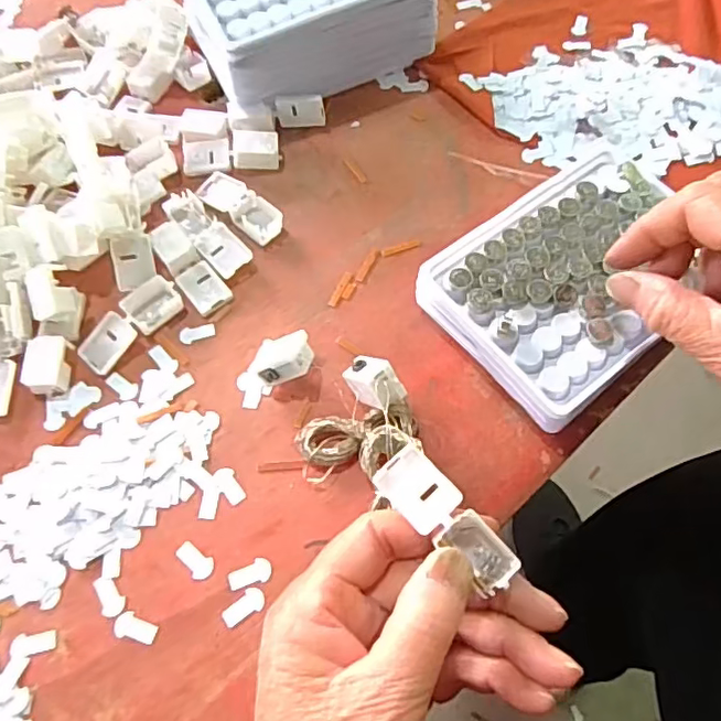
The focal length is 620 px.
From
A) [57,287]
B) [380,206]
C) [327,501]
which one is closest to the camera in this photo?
[327,501]

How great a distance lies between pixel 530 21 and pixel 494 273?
0.736 ft

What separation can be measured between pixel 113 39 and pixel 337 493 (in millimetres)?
321

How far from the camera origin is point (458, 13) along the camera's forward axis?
1.357ft

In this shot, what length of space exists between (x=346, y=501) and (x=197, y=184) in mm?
201

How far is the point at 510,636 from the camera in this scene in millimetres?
212

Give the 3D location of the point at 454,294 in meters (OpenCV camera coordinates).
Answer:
(0.044, -0.031, 0.289)

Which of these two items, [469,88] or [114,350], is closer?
[114,350]

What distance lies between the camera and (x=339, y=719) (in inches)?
7.04

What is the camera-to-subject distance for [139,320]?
312mm

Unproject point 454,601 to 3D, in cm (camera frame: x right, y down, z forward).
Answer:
(3.0, 7.6, 19.8)

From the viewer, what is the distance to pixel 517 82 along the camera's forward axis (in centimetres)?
37.7

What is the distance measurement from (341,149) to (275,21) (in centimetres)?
7.5

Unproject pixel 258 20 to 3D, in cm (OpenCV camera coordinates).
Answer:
(-5.4, -18.2, 33.3)

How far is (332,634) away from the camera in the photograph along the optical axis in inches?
7.88

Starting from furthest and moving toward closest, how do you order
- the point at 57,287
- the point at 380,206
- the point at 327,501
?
the point at 380,206
the point at 57,287
the point at 327,501

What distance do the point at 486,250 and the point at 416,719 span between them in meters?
0.197

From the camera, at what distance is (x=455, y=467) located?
11.06 inches

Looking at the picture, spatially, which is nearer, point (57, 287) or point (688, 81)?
point (57, 287)

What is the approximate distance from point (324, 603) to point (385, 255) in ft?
0.612

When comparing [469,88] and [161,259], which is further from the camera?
[469,88]

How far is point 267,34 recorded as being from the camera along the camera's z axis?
13.02 inches

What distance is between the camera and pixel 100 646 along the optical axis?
254 mm
